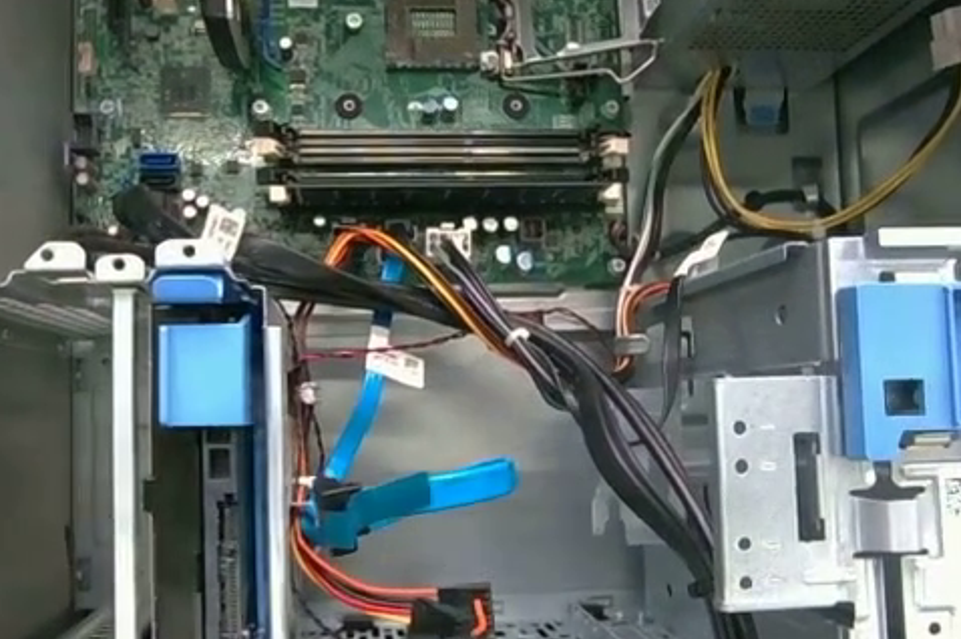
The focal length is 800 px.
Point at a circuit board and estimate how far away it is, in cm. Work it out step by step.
Position in the image: (372, 25)
Opposite edges: (75, 80), (614, 80)
Apparent size = 614 - 75 = 539 px
Real size ~ 23.9 cm
Depth = focal length * real size / apparent size = 800 * 23.9 / 539 = 35.5 cm
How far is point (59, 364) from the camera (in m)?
0.334
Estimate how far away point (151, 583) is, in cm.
20.6
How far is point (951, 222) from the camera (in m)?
0.302
